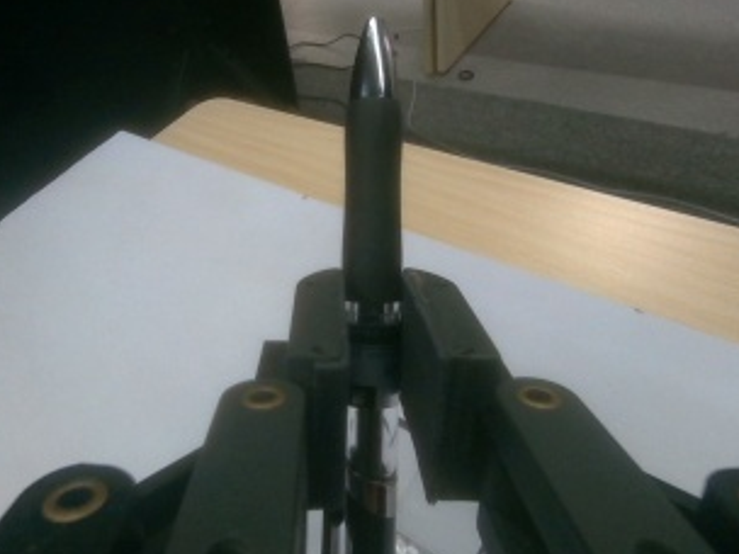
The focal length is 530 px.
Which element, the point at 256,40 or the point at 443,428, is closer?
the point at 443,428

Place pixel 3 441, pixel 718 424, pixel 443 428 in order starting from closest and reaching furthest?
pixel 443 428 < pixel 718 424 < pixel 3 441

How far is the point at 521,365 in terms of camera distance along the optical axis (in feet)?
0.82

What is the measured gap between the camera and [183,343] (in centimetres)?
27.6

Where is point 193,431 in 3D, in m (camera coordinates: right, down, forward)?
(-0.083, 0.073, 0.243)

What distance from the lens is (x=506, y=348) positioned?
0.840 feet

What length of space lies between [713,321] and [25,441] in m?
0.35

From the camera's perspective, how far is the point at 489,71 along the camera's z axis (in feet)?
5.57

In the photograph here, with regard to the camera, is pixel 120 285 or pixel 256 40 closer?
pixel 120 285

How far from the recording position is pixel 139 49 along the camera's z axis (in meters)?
1.12

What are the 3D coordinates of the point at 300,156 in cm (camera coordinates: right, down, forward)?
(-5.4, -9.3, 40.7)

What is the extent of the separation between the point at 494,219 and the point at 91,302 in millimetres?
253

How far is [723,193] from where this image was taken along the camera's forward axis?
1.26 meters

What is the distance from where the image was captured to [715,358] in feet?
0.80

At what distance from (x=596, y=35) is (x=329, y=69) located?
0.88 meters

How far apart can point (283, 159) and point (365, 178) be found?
0.34m

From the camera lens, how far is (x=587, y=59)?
66.19 inches

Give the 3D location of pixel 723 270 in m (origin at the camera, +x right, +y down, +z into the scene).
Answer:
(0.189, -0.003, 0.299)

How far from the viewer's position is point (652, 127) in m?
1.44

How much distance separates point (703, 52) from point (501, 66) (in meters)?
0.57

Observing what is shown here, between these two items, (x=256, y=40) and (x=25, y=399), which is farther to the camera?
(x=256, y=40)

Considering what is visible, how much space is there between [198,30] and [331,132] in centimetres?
105.1

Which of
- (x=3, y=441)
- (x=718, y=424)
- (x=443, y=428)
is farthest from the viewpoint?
(x=3, y=441)
